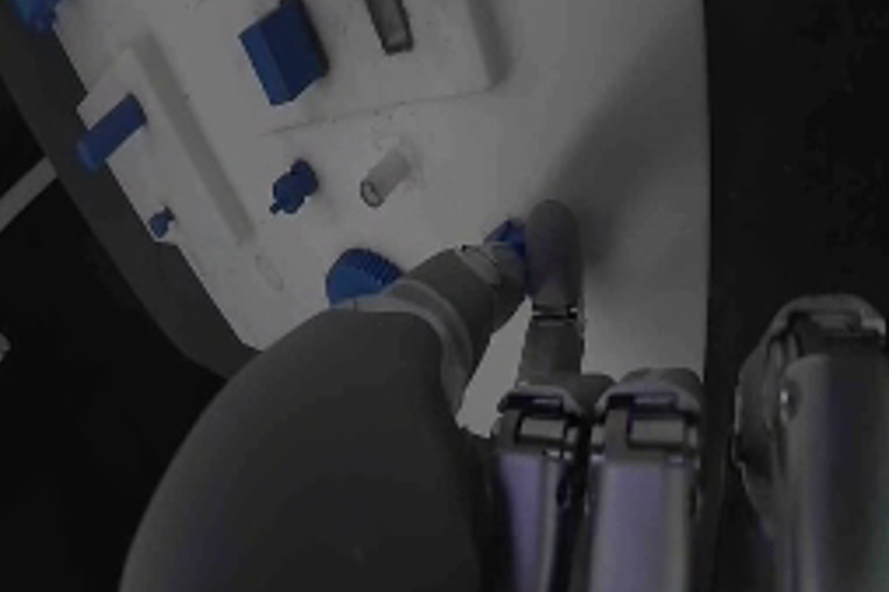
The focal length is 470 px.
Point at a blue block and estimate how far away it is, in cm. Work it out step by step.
Position in the image: (288, 61)
Edge pixels: (268, 14), (301, 88)
Size in the image = sqrt((301 - 268)^2 + (88 - 14)^2) = 81 px
Physical size ≈ 2.0 cm
Distance = focal length * physical size / size in the image = 470 * 2.0 / 81 = 11.6 cm
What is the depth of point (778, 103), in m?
0.09
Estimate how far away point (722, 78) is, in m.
0.10
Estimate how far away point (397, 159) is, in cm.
15.7
